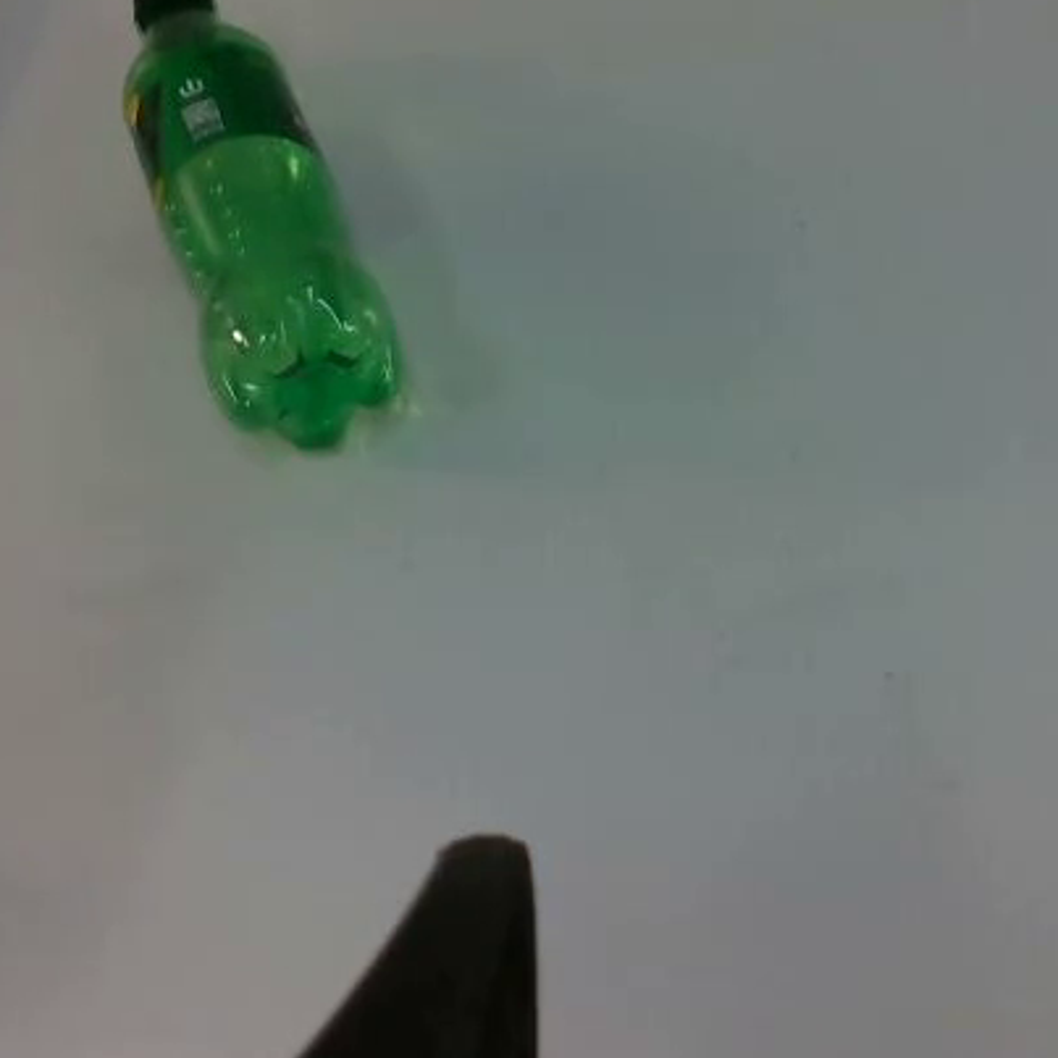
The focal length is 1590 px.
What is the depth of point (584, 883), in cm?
42.8
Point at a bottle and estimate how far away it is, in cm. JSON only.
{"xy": [295, 332], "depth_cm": 50.0}
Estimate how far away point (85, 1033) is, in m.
0.407
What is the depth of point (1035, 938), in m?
0.414
